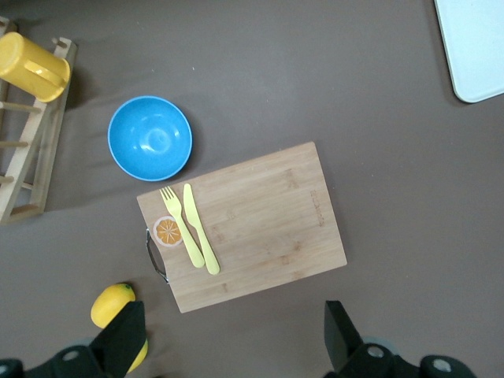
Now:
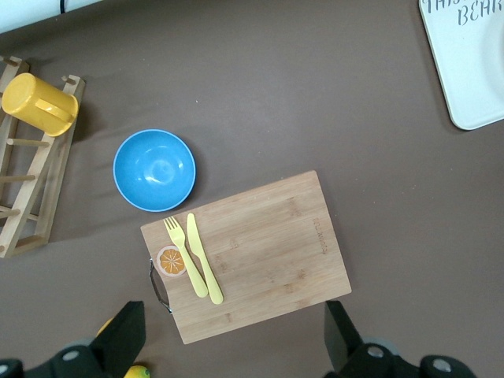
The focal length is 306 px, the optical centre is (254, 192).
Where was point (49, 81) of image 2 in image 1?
[39, 43]
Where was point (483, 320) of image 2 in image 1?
[474, 292]
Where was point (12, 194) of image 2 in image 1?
[5, 161]
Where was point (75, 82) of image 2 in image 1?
[67, 45]
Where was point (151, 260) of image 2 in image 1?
[148, 230]
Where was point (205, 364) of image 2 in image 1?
[201, 332]
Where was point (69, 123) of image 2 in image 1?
[61, 88]
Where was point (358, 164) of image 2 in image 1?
[358, 137]
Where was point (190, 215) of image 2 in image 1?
[186, 185]
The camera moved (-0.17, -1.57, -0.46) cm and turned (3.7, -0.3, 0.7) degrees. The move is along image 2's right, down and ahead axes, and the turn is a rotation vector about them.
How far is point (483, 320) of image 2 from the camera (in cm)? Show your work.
In image 1: (474, 292)
Lens distortion: small
Corrected for the turn = (474, 292) rotated by (-3.7, 0.3, -0.7) degrees = (483, 312)
Shift in y = 312 - 320 = -8 px, too small to triangulate
Estimated depth ≈ 57.7 cm
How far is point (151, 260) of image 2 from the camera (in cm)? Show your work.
In image 1: (148, 230)
Lens distortion: small
Corrected for the turn = (148, 230) rotated by (-3.7, 0.3, -0.7) degrees = (149, 251)
Shift in y = 251 - 260 = -9 px, too small to triangulate
Estimated depth ≈ 55.7 cm
